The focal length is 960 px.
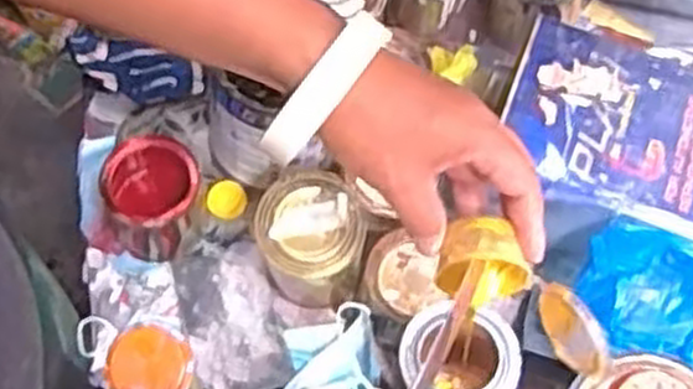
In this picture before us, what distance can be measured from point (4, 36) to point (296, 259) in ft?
3.913

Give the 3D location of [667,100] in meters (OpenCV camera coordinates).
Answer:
(0.229, -0.067, 0.699)

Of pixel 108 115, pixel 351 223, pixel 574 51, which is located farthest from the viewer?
pixel 108 115

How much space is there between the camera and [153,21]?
448 mm

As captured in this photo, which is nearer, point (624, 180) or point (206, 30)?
point (206, 30)

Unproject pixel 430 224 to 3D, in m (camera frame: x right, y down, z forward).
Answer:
(0.043, 0.016, 0.501)

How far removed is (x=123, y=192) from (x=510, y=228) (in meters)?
0.314

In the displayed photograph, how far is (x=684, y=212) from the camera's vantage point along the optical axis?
2.165 feet

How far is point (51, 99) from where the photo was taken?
1650 mm

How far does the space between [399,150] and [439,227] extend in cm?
5.8

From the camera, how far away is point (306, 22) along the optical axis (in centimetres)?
44.8

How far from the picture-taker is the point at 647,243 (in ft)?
2.115

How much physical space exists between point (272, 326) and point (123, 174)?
0.523 ft

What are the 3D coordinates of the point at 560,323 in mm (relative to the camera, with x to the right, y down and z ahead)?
(107, 65, 492)

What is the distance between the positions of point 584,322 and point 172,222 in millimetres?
320

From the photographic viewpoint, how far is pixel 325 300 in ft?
2.444

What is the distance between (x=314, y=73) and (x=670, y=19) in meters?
0.506

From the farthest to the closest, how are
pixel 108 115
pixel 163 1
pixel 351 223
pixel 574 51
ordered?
pixel 108 115 → pixel 574 51 → pixel 351 223 → pixel 163 1

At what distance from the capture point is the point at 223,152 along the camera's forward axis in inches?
29.18

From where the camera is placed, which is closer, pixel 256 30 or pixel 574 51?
pixel 256 30

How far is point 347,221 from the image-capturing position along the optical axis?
2.103 ft

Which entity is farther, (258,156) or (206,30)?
(258,156)

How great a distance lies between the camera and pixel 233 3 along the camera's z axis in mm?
437
